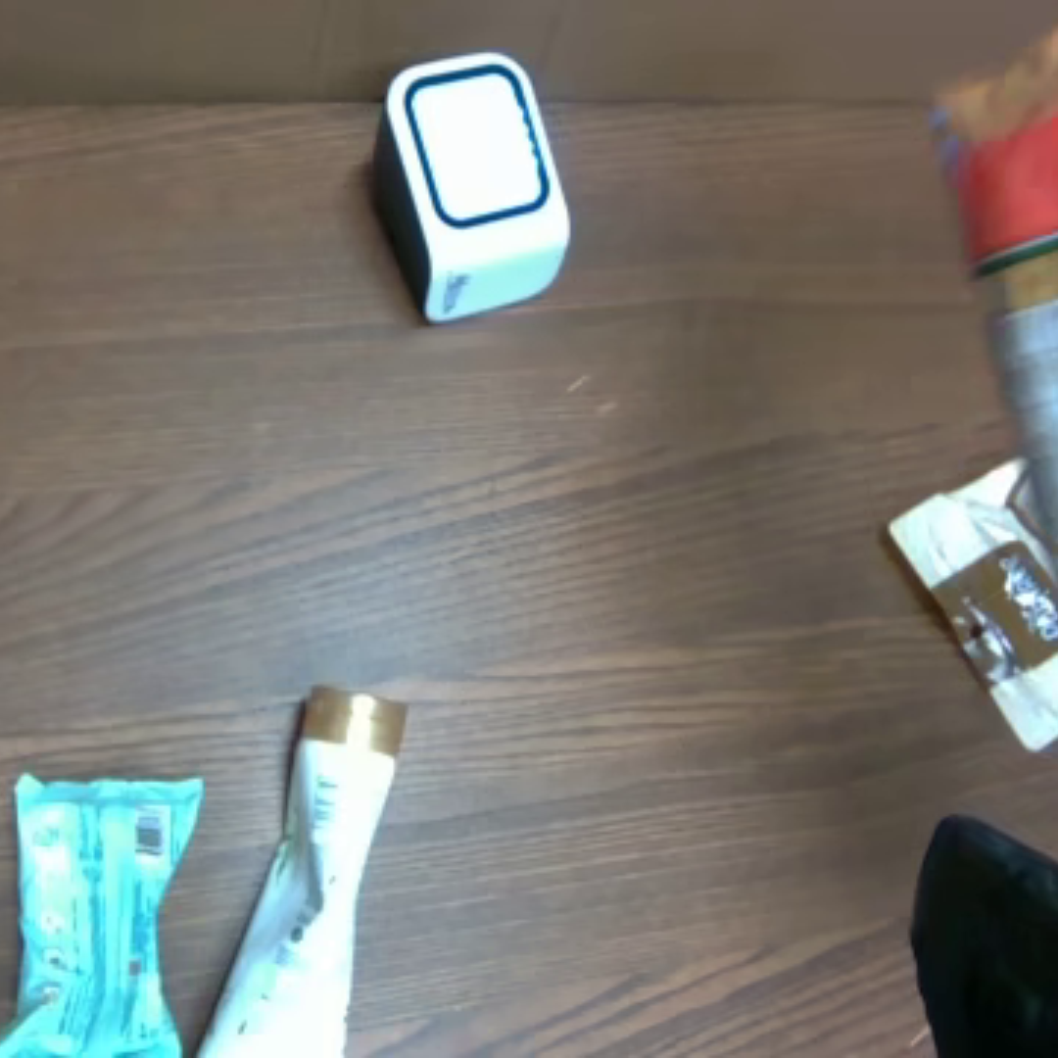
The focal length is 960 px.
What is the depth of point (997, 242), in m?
0.323
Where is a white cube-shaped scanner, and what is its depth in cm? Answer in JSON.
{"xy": [468, 192], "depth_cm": 52.9}
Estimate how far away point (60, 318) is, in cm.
54.1
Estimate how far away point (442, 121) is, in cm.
52.4
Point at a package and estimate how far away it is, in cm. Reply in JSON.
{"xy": [104, 833], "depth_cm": 43.9}
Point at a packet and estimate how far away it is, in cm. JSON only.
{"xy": [357, 721], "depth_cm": 47.3}
